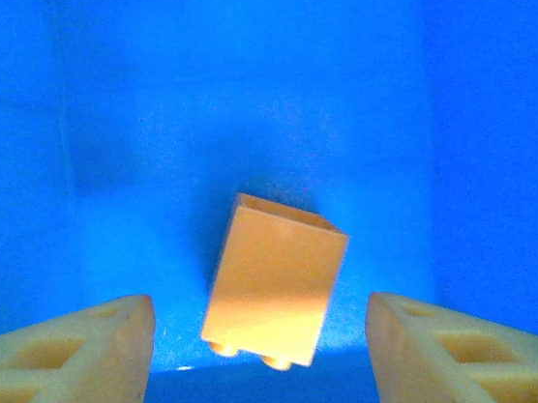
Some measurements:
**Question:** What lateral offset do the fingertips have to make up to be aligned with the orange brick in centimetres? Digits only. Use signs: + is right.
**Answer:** +0.4

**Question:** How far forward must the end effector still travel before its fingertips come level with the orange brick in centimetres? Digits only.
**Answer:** 1.1

